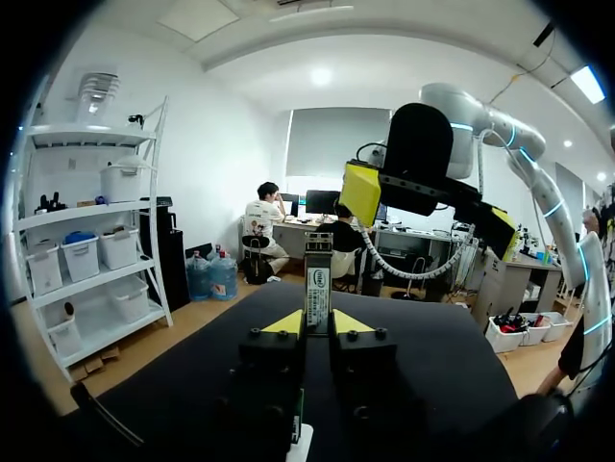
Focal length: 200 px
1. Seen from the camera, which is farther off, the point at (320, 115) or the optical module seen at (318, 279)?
point at (320, 115)
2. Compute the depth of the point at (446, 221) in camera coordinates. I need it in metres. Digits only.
2.52
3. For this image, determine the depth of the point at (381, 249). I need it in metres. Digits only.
2.60
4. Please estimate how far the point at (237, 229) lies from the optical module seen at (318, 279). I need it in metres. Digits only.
2.84
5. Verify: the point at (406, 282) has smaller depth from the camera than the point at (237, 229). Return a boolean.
True
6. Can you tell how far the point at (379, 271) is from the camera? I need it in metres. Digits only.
2.23
